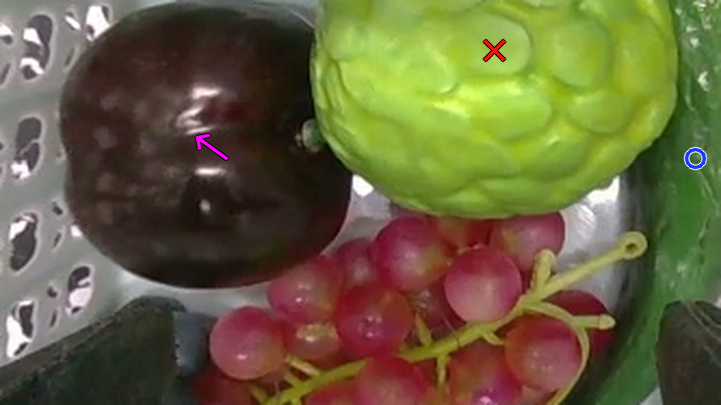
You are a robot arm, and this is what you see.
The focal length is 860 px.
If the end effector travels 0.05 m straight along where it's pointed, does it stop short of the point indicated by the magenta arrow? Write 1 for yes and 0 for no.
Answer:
0
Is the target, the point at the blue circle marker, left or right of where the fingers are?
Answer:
Hmm, right.
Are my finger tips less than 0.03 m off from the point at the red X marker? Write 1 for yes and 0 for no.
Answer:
0
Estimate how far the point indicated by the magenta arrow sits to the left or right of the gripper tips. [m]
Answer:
0.043 m left, roughly.
